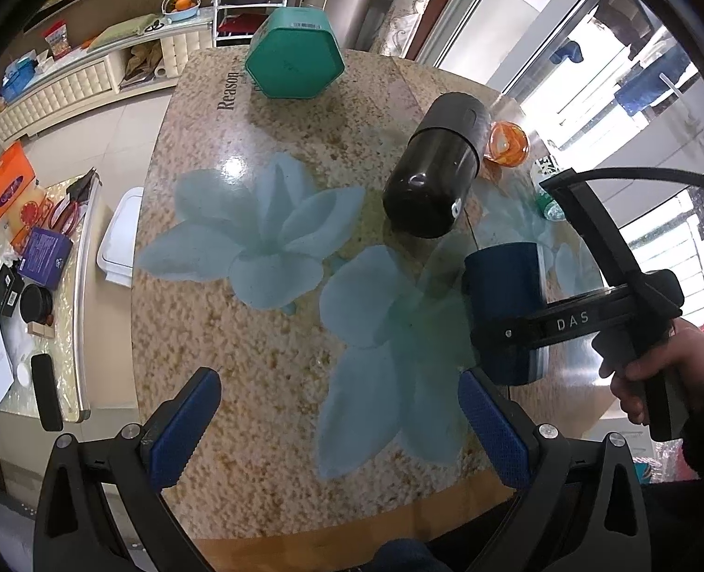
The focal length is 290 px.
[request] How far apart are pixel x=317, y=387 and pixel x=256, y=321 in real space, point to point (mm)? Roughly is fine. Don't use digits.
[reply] Sixty-seven millimetres.
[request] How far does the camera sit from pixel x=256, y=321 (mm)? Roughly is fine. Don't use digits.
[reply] Two hundred two millimetres.
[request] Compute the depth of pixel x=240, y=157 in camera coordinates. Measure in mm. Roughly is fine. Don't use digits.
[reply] Two hundred thirty-eight millimetres.
